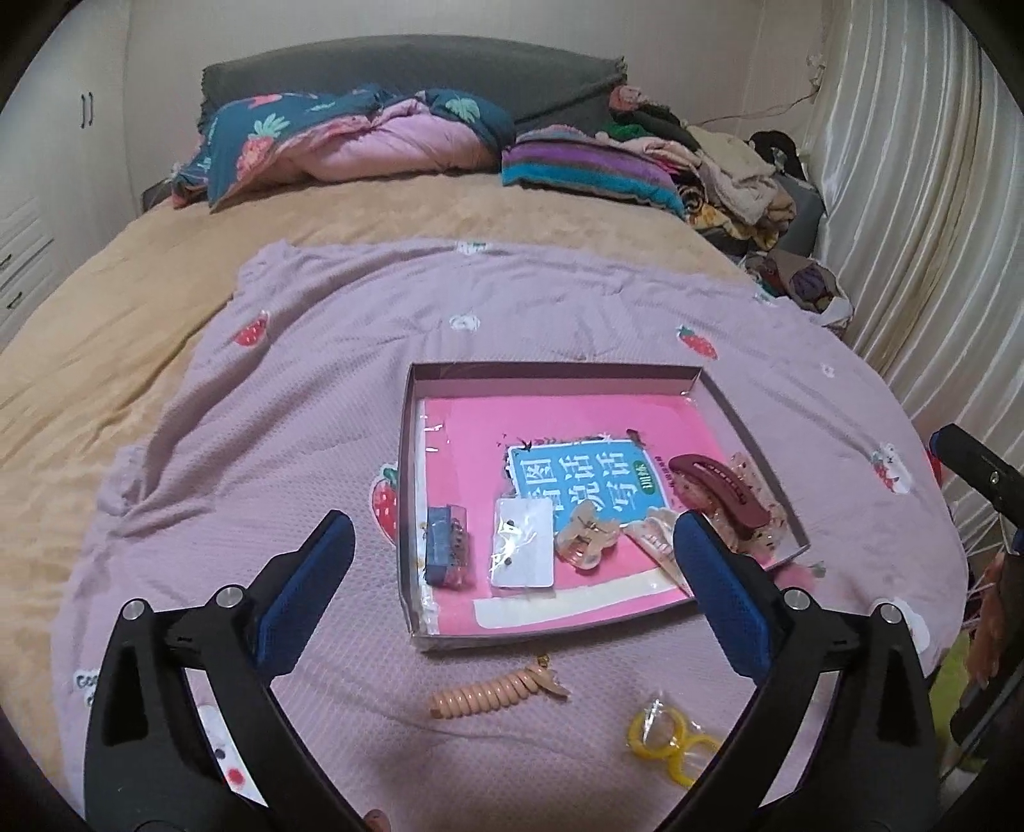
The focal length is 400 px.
If the dark red hair clip at (717, 490) gets towed away from the middle of the image, which side goes last, left or right?
Answer:
Left.
Sharing only one half of the picture, right or left, which half would mostly leave out the dark red hair clip at (717, 490)?
Answer:
Left.
